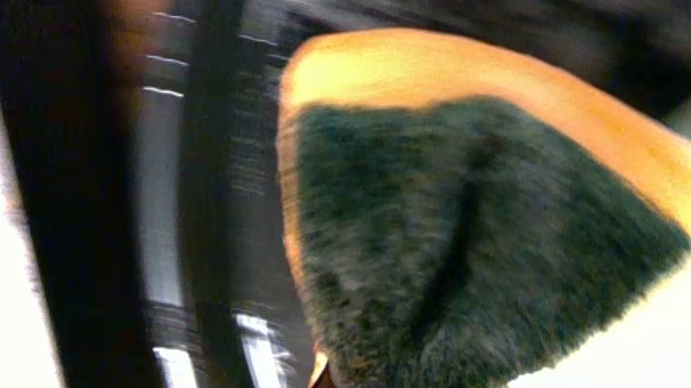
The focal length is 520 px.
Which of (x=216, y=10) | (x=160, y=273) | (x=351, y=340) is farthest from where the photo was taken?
(x=160, y=273)

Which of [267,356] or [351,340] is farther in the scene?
[267,356]

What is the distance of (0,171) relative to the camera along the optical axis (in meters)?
0.175

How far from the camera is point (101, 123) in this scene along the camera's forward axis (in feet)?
0.494

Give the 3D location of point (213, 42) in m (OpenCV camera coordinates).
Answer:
(-0.032, -0.037, 0.129)

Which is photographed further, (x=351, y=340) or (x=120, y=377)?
(x=120, y=377)

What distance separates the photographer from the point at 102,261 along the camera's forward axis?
163 mm

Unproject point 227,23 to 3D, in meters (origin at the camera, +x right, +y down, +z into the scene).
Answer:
(-0.028, -0.041, 0.126)

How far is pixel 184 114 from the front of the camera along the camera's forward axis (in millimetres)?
138

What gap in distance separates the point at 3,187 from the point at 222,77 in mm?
96

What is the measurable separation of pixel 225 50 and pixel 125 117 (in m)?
0.040

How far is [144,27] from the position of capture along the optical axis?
0.139 metres

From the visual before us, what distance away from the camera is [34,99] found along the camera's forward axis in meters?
0.159

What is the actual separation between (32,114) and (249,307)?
0.087m

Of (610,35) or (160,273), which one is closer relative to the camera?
(610,35)

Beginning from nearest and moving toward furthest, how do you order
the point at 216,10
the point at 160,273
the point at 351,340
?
the point at 351,340, the point at 216,10, the point at 160,273

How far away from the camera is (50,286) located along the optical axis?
0.178 metres

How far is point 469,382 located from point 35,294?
0.532 ft

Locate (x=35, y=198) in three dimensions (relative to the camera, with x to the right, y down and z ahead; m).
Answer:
(-0.096, 0.001, 0.170)

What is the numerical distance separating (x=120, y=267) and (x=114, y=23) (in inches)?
2.76

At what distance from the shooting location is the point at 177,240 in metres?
0.148

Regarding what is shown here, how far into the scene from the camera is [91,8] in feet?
0.474
